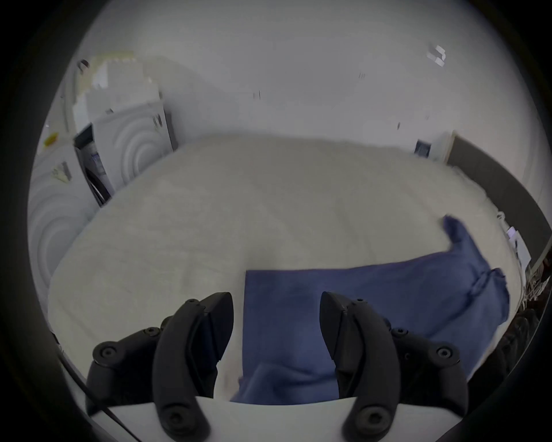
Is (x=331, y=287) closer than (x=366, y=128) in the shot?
Yes

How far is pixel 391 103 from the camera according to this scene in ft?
2.365

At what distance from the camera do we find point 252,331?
16.6 cm

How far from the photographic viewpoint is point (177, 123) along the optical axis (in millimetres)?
888

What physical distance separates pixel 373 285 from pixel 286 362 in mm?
159

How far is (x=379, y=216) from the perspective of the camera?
12.67 inches

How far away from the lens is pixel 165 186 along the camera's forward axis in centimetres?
42.1

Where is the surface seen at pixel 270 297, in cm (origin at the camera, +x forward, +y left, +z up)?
(19.9, 0.7, -9.9)

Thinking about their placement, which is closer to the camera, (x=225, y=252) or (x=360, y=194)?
(x=225, y=252)

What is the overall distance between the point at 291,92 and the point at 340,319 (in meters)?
1.084

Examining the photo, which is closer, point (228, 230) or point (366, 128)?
point (228, 230)

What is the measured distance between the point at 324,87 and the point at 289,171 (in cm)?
75.5

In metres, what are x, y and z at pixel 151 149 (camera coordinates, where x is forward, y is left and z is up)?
(0.698, 0.715, 0.416)

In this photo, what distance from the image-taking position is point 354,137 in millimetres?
924

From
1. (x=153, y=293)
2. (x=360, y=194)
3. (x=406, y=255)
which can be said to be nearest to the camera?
(x=153, y=293)

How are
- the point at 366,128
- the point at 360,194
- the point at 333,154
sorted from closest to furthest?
the point at 360,194, the point at 333,154, the point at 366,128

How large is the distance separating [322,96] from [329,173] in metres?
0.695

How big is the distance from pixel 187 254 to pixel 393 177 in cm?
65.9

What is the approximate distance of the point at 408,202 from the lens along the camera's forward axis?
1.204 ft

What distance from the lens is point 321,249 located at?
0.261m

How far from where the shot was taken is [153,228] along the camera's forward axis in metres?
0.289

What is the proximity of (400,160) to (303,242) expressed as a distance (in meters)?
0.811

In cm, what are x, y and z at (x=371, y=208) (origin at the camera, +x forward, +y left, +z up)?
(34.3, -22.4, 3.1)
